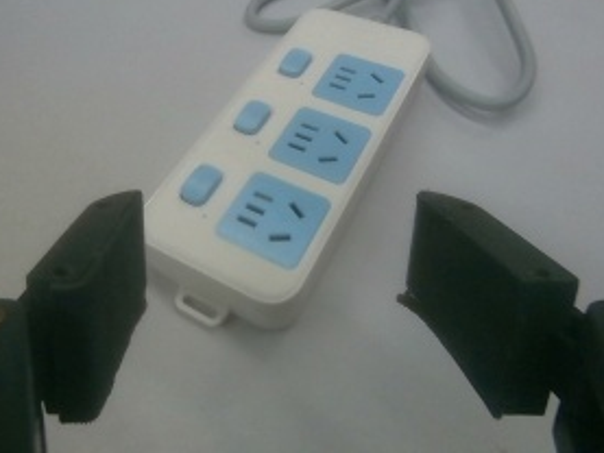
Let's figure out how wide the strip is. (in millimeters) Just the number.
72
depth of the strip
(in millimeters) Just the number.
192
